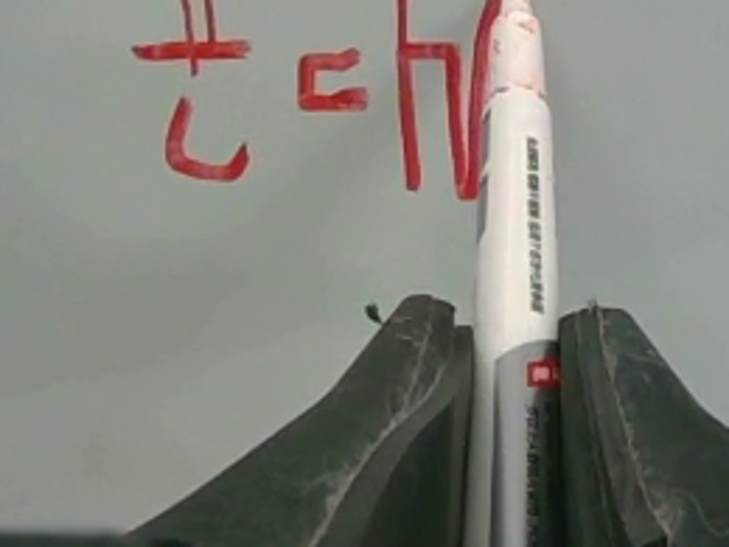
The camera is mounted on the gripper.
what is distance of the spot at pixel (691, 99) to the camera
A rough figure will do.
20 cm.
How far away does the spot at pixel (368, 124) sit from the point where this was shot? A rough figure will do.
21 cm.
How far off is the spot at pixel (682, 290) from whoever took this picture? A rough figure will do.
23 cm.
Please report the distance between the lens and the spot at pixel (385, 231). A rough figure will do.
22 cm.
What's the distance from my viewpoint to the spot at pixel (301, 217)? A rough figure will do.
22 cm.
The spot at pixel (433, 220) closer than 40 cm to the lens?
Yes.
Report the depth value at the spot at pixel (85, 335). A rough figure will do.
24 cm.
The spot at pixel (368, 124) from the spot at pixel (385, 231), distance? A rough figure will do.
2 cm.
